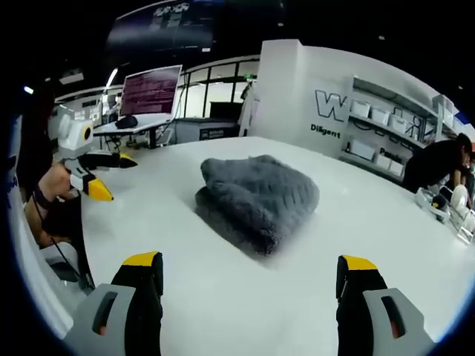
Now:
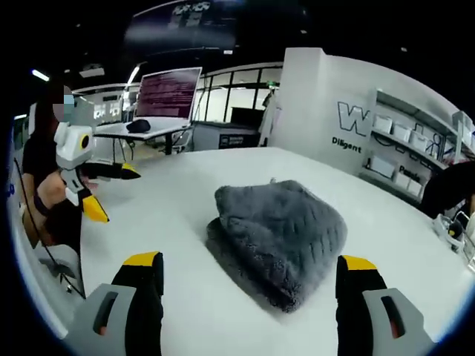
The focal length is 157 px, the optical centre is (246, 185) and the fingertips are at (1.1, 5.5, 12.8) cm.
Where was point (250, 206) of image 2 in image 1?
[231, 173]
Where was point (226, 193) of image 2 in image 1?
[210, 163]
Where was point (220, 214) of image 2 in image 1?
[206, 182]
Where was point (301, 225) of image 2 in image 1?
[274, 184]
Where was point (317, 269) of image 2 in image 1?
[291, 215]
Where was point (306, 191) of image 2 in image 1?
[278, 162]
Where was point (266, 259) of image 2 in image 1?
[246, 207]
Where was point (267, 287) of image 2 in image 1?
[249, 233]
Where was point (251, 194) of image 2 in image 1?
[231, 165]
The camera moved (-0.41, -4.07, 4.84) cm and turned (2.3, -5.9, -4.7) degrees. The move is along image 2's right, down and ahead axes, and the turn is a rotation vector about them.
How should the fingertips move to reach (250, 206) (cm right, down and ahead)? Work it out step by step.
Same point in image 1: (231, 173)
Lens distortion: small
Corrected for the turn = (231, 173) rotated by (-2.3, 5.9, 4.7) degrees = (248, 179)
Parallax in y = 179 - 206 = -27 px
Pixels from centre = 179 - 185 = -6 px
Depth = (focal length * move down - pixels from centre * move ahead) / parallax = (157 * (-4.07) - (-6) * 4.84) / (-27) = (-638.99 - (-29.04)) / (-27) = -609.95 / (-27) = 22.6 cm
Right of the camera = (x - centre x) * depth / focal length = (250 - 246) * 22.6 / 157 = 0.6 cm
Down from the camera = (y - centre y) * depth / focal length = (206 - 185) * 22.6 / 157 = 3.0 cm
Offset = (right, down, depth) - fingertips = (0.6, 3.0, 22.6) - (1.1, 5.5, 12.8) = (-0.5, -2.5, 9.8) cm
Between the fingers? no
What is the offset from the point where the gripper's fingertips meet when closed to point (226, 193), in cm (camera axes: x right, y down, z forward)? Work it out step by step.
Same point in image 1: (210, 163)
Lens distortion: small
Corrected for the turn = (210, 163) rotated by (-2.3, 5.9, 4.7) degrees = (228, 168)
Parallax in y = 168 - 193 = -25 px
Pixels from centre = 168 - 185 = -17 px
Depth = (focal length * move down - pixels from centre * move ahead) / parallax = (157 * (-4.07) - (-17) * 4.84) / (-25) = (-638.99 - (-82.28)) / (-25) = -556.71 / (-25) = 22.3 cm
Right of the camera = (x - centre x) * depth / focal length = (226 - 246) * 22.3 / 157 = -2.8 cm
Down from the camera = (y - centre y) * depth / focal length = (193 - 185) * 22.3 / 157 = 1.1 cm
Offset = (right, down, depth) - fingertips = (-2.8, 1.1, 22.3) - (1.1, 5.5, 12.8) = (-3.9, -4.4, 9.5) cm
Between the fingers? no
